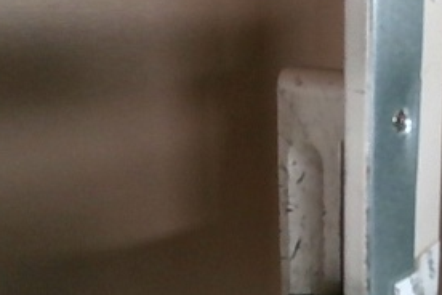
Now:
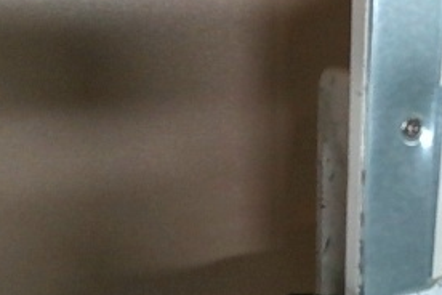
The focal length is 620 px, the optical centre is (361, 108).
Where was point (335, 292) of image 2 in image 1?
on the gripper
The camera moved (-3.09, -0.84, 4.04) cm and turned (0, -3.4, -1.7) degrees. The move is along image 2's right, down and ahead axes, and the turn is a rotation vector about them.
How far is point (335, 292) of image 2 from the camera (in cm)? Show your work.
Match in image 1: it moves with the camera, so can't triangulate
Depth ≈ 15.2 cm
